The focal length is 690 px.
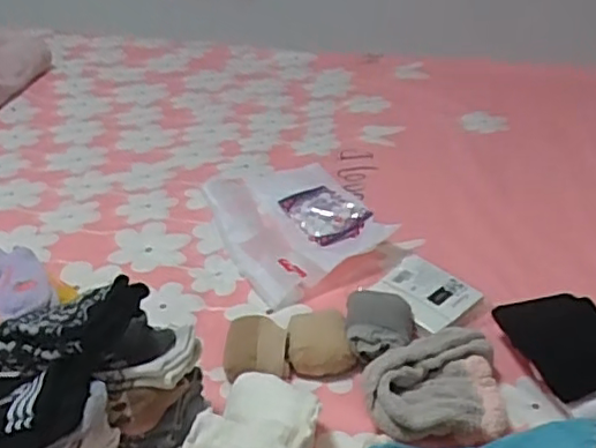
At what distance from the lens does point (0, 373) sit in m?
0.576

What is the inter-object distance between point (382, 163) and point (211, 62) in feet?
1.318

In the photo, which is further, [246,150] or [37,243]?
[246,150]

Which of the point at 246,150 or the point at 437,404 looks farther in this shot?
the point at 246,150

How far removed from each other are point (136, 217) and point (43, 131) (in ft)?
0.917

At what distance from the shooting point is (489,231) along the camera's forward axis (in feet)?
2.901

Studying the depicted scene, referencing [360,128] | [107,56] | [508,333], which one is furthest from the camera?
[107,56]

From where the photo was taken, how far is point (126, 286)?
58.0 centimetres

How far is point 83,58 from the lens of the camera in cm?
122.7

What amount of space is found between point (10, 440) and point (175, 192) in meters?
0.482

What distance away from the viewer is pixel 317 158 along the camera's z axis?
100.4cm

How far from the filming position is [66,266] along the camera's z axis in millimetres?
794

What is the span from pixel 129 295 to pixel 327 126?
1.902 ft

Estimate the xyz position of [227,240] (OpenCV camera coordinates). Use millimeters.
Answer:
(-86, 21, 844)

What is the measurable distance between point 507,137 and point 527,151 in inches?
1.61

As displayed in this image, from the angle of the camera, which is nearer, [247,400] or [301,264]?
[247,400]

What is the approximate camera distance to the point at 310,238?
85.5 centimetres

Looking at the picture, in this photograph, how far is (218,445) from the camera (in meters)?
0.545

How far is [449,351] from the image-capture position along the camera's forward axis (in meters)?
0.640

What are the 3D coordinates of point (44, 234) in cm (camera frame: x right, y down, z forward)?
(-31.4, 1.4, 84.9)

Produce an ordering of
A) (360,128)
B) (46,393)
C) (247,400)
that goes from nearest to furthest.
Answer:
(46,393), (247,400), (360,128)

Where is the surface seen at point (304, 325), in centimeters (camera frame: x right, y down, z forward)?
(0.7, 10.4, 70.7)

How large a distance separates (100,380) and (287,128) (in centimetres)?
62.0
